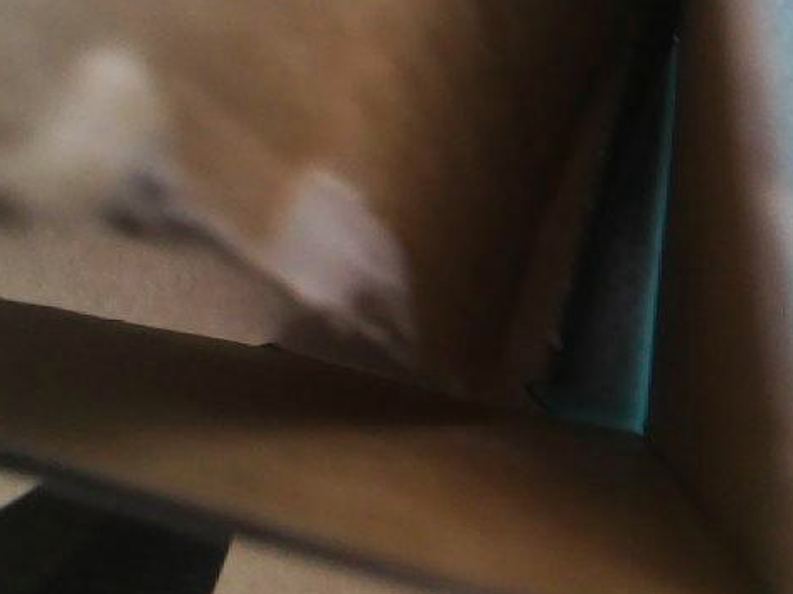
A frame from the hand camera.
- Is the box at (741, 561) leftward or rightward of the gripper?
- Right.
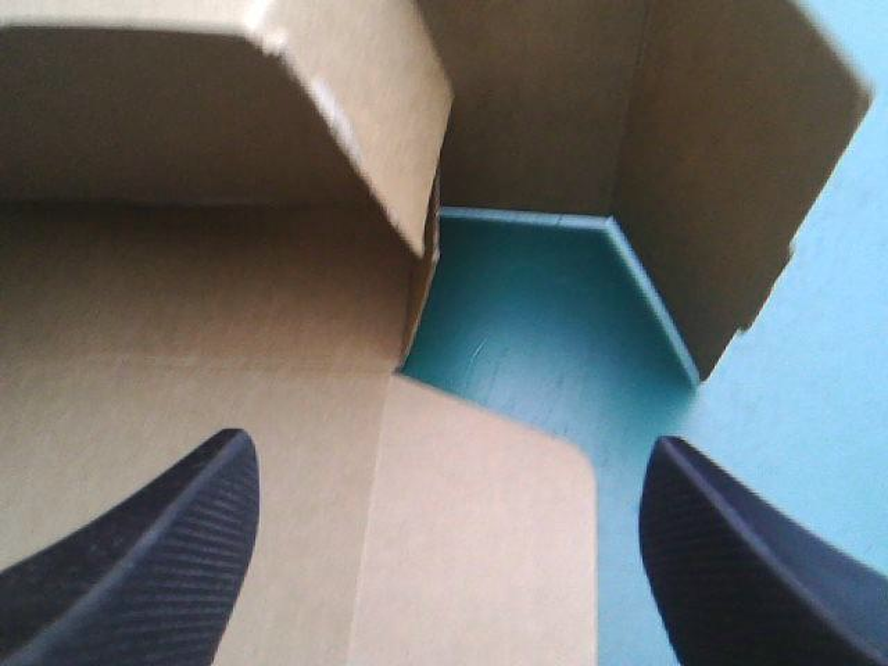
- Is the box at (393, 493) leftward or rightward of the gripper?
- Left.
